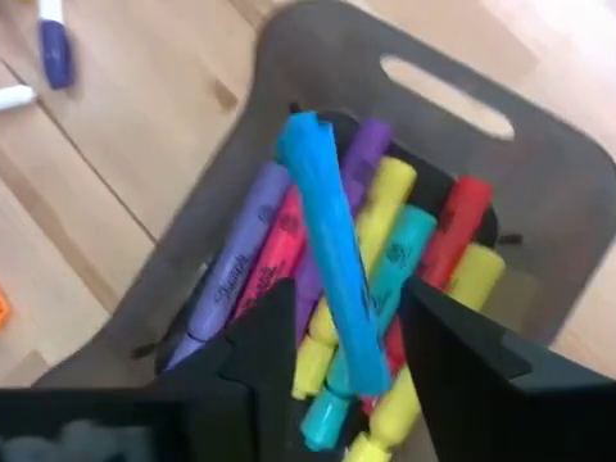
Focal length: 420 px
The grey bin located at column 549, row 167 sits 15.7 centimeters from the camera.
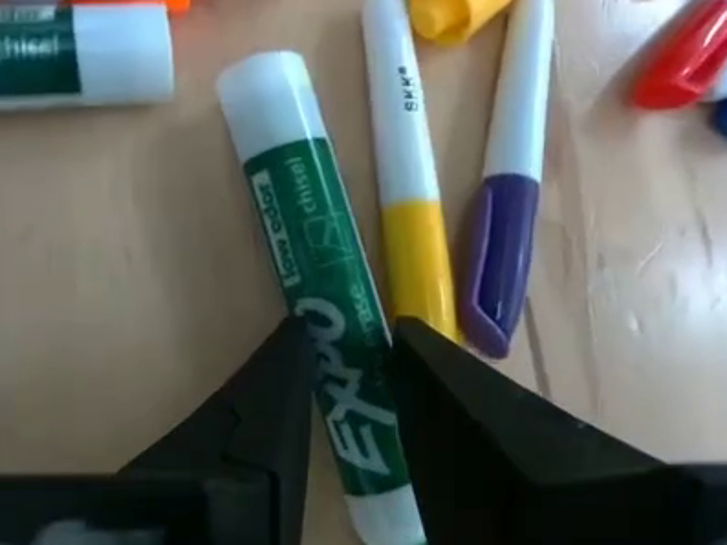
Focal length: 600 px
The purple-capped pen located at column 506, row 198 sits 11.1 centimeters from the camera.
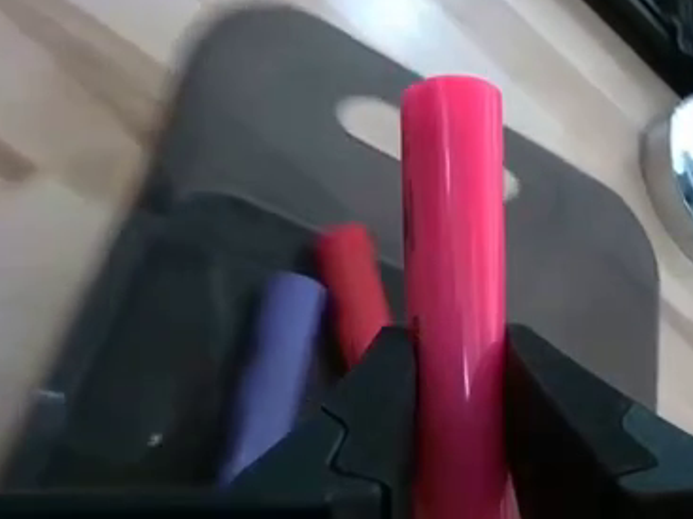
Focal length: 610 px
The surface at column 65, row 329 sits 17.9 centimeters from the camera.
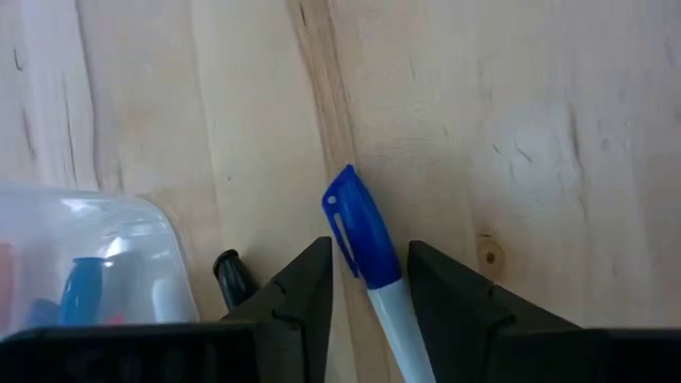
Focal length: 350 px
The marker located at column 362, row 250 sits 10.2 centimeters from the camera.
